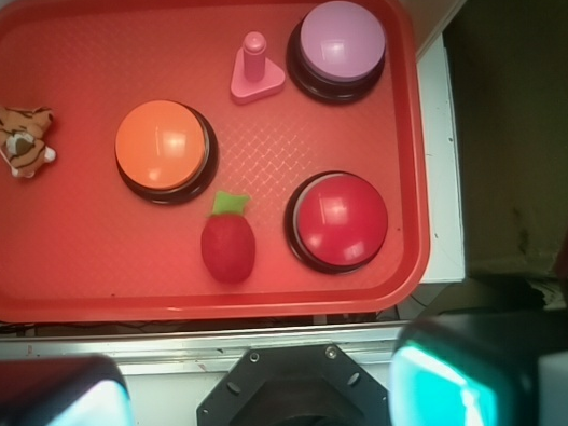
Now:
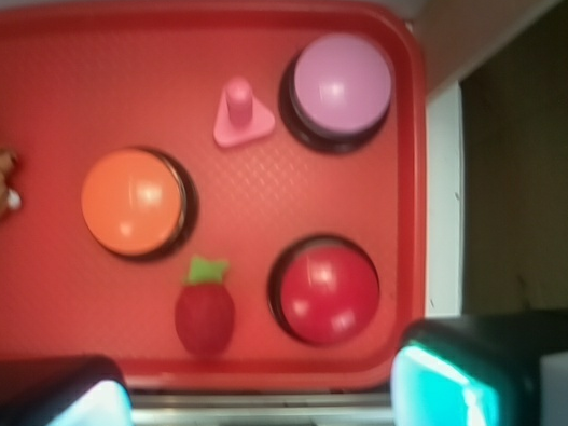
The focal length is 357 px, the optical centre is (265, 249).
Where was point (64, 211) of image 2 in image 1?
[96, 164]
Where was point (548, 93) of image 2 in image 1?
[518, 34]
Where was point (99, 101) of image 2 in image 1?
[127, 68]
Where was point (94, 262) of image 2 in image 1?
[124, 208]
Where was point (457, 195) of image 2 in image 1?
[451, 139]
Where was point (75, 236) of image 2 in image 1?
[107, 185]
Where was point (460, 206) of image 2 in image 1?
[454, 148]
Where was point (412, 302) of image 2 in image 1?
[418, 235]
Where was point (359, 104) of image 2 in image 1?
[358, 55]
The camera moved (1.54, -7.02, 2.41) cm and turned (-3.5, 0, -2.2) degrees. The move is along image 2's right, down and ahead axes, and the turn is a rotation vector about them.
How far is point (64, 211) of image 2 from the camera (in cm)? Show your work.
Same point in image 1: (96, 164)
Lens distortion: small
Corrected for the turn = (96, 164) rotated by (3.5, 0, 2.2) degrees = (97, 134)
Parallax in y = 134 − 211 = -77 px
Pixels from centre = 134 − 249 = -115 px
Depth = (focal length × move down − pixels from centre × move ahead) / parallax = (357 × (-7.02) − (-115) × 2.41) / (-77) = (-2506.14 − (-277.15)) / (-77) = -2228.99 / (-77) = 28.9 cm
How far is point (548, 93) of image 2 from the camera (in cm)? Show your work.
Same point in image 1: (518, 34)
Lens distortion: too large to triangulate
Depth ≈ 21.7 cm
